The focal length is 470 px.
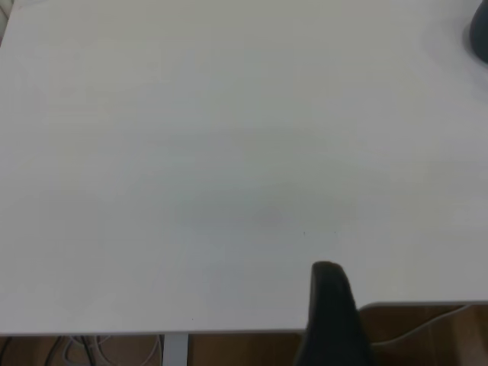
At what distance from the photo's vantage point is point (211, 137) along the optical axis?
0.547 metres

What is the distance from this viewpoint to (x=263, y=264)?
480 mm

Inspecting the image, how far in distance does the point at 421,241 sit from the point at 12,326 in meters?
0.417

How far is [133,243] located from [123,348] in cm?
78.0

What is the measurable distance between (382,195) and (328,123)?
10.7cm

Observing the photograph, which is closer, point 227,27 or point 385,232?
point 385,232

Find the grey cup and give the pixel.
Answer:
(481, 38)

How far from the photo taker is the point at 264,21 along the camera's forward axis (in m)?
0.620

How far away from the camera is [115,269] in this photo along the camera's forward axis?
48.2 centimetres

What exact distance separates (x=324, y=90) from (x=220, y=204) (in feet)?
0.637

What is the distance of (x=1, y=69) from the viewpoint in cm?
59.8

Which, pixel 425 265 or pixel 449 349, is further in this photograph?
pixel 449 349

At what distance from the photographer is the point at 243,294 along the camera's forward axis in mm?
467

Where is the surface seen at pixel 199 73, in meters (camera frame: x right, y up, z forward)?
(-0.061, 0.144, 0.586)

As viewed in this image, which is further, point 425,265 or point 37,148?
point 37,148

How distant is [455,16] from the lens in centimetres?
61.4

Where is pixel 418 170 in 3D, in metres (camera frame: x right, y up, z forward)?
(0.187, 0.020, 0.520)

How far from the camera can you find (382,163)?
525 millimetres
